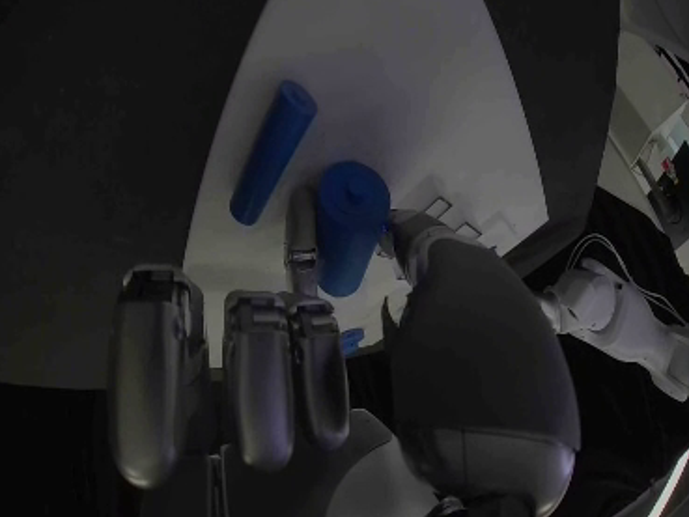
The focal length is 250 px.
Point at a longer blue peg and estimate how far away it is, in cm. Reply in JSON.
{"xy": [273, 150], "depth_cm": 7.8}
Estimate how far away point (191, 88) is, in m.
0.07
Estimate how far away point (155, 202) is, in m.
0.09
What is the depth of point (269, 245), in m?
0.14
